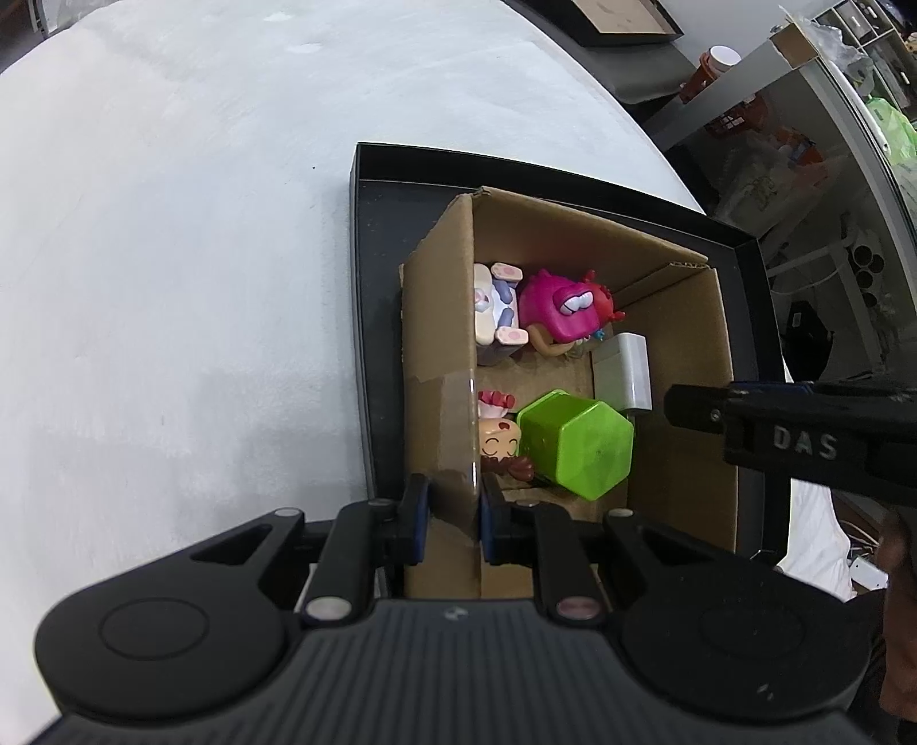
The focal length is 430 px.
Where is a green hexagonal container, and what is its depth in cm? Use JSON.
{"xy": [577, 443], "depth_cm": 19.9}
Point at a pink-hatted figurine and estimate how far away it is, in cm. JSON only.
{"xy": [559, 314], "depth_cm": 19.6}
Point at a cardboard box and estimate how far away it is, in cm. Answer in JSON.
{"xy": [680, 482], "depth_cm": 21.4}
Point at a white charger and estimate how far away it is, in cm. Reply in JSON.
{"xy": [619, 360], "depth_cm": 24.0}
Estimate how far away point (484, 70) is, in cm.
30.9
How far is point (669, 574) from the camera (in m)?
0.06
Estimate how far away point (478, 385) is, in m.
0.24
